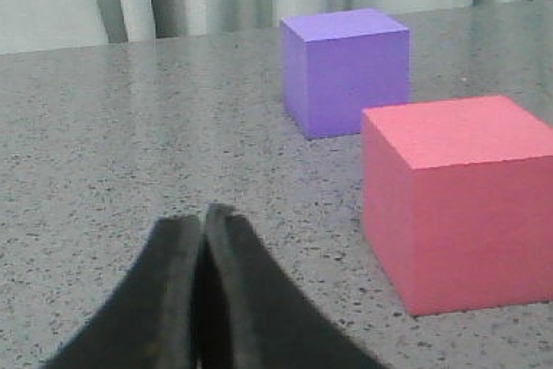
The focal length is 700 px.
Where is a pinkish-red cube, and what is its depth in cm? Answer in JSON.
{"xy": [473, 182], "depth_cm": 23.9}
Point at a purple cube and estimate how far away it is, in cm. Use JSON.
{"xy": [344, 58], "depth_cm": 39.6}
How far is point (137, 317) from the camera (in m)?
0.083
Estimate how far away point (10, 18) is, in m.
0.639
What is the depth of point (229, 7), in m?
0.681
